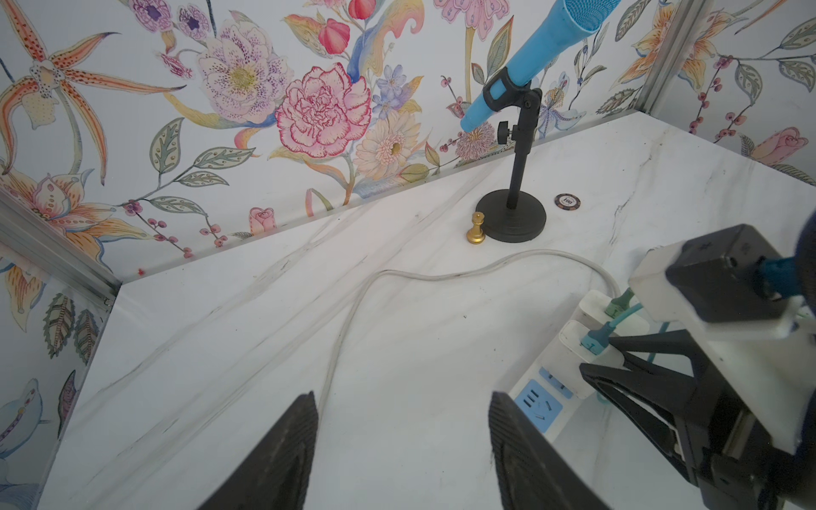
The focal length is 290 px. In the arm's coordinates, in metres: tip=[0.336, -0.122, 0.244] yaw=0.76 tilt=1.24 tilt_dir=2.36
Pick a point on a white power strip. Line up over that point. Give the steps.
White power strip: at (551, 390)
Going straight down, the gripper lands at: (429, 497)
Error right in the picture ≈ 0.126 m
Error up in the picture ≈ 0.073 m
Picture right, in the arm's axes = (cos(yaw), sin(yaw)) = (cos(0.76), sin(0.76)) = (0.725, 0.689)
Picture up, in the arm's axes = (-sin(yaw), cos(yaw)) = (-0.689, 0.725)
Move = error right · picture right + error up · picture up = 0.126 · (0.725, 0.689) + 0.073 · (-0.689, 0.725) = (0.041, 0.140) m
Goal = tip + move = (0.336, -0.122) + (0.041, 0.140) = (0.377, 0.018) m
Length of the move = √(0.041² + 0.140²) = 0.146 m
Lined up to begin with (within 0.02 m)? 0.146 ≥ 0.02, so no
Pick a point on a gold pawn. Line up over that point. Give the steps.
Gold pawn: at (474, 234)
Going straight down, the gripper lands at: (429, 497)
Error right in the picture ≈ 0.091 m
Error up in the picture ≈ 0.297 m
Picture right, in the arm's axes = (cos(yaw), sin(yaw)) = (cos(0.76), sin(0.76)) = (0.725, 0.689)
Picture up, in the arm's axes = (-sin(yaw), cos(yaw)) = (-0.689, 0.725)
Move = error right · picture right + error up · picture up = 0.091 · (0.725, 0.689) + 0.297 · (-0.689, 0.725) = (-0.139, 0.278) m
Goal = tip + move = (0.336, -0.122) + (-0.139, 0.278) = (0.197, 0.156) m
Length of the move = √((-0.139)² + 0.278²) = 0.311 m
Lined up to begin with (within 0.02 m)? 0.311 ≥ 0.02, so no
